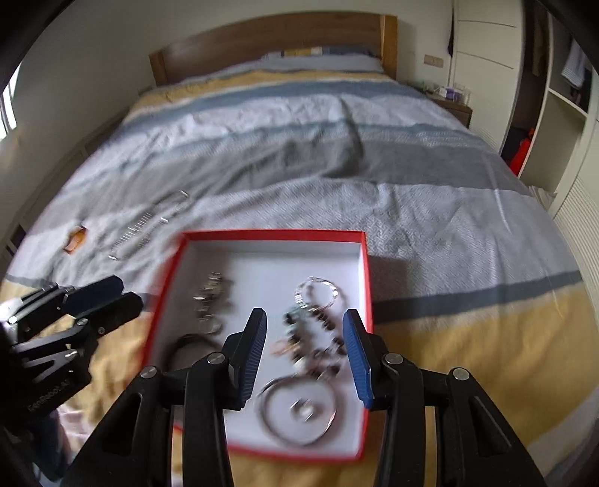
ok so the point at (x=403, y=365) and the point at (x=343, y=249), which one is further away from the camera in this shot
point at (x=343, y=249)
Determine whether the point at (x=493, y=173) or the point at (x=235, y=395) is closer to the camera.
point at (x=235, y=395)
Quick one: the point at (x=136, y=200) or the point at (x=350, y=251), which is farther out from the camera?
point at (x=136, y=200)
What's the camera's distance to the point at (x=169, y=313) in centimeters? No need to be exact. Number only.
21
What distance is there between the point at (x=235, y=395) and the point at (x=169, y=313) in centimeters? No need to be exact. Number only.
19
